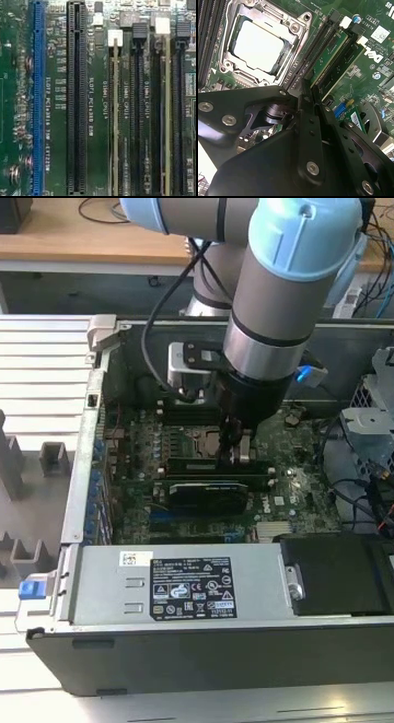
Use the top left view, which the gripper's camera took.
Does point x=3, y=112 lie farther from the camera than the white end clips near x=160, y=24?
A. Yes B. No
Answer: B
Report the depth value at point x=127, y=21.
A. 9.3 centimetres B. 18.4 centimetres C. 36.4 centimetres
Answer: B
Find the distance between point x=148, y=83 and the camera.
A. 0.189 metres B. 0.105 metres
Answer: A
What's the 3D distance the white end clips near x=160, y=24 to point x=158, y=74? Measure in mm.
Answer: 26 millimetres
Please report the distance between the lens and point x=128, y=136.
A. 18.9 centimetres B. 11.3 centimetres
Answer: A
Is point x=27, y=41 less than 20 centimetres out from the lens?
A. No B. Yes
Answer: B
